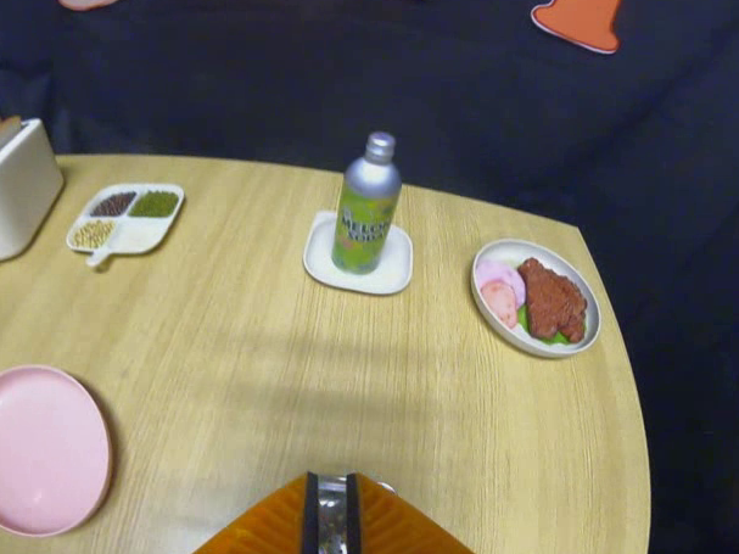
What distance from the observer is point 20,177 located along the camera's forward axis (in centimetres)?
38.5

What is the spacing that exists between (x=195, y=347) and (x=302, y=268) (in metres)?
0.174

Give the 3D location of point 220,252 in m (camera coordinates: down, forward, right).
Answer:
(-0.039, 0.488, -0.189)

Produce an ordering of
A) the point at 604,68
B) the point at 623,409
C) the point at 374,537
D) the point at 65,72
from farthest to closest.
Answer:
the point at 65,72
the point at 604,68
the point at 623,409
the point at 374,537

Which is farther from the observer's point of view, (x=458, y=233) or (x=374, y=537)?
(x=458, y=233)

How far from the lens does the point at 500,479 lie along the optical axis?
1.080 feet

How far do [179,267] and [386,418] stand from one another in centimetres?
32.2

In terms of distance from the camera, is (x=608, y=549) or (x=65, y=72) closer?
(x=608, y=549)

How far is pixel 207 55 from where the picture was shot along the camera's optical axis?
1.833 ft

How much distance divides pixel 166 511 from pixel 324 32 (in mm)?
740

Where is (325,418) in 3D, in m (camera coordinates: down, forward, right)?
(0.152, 0.353, -0.040)

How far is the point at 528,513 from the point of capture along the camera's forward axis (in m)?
0.304

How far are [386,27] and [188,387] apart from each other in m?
0.627

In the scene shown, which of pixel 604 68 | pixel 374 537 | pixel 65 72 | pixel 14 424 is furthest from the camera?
pixel 65 72

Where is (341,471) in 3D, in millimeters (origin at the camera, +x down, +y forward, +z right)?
(197, 314, -22)

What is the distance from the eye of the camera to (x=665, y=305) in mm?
758

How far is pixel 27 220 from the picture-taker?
0.421 m

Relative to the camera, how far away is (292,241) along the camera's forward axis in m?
0.522

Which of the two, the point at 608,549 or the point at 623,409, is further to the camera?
the point at 623,409

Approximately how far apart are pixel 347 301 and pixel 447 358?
0.137m

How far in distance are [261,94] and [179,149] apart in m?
0.249

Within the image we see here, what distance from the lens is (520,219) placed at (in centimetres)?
65.8

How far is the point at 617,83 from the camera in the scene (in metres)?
0.490
